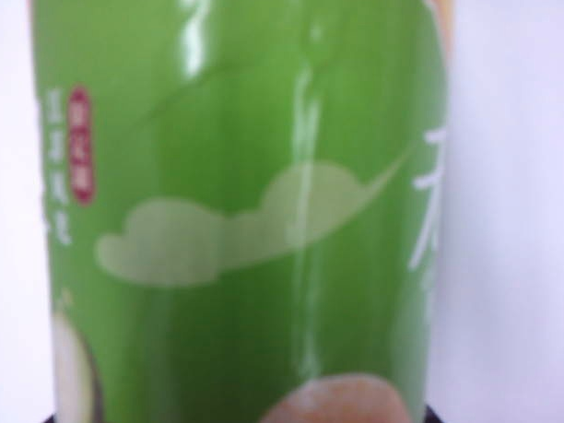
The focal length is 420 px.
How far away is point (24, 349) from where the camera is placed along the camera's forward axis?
21.9cm

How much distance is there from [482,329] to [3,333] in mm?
231

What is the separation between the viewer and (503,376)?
139 mm

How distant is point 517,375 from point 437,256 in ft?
0.15

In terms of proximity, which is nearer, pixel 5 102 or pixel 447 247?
pixel 447 247

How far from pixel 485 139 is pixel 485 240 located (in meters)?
0.03

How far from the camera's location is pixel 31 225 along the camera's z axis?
0.21 metres

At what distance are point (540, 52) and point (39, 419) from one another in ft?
0.91

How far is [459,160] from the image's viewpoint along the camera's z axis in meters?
0.14

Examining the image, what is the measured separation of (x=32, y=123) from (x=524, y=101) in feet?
0.66

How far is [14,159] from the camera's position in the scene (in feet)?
0.67

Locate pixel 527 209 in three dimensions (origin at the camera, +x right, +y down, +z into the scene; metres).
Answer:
(0.078, -0.001, 0.131)

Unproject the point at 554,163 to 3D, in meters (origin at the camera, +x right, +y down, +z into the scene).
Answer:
(0.083, -0.015, 0.127)

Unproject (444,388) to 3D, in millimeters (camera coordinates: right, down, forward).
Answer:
(57, 62, 146)

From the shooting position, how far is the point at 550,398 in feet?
0.44

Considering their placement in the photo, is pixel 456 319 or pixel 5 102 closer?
pixel 456 319

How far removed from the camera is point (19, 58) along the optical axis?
0.20 m

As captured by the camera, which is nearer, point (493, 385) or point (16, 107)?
point (493, 385)

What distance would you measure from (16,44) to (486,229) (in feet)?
0.70

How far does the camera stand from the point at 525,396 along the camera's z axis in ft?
0.45

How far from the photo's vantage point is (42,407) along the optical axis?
0.22m
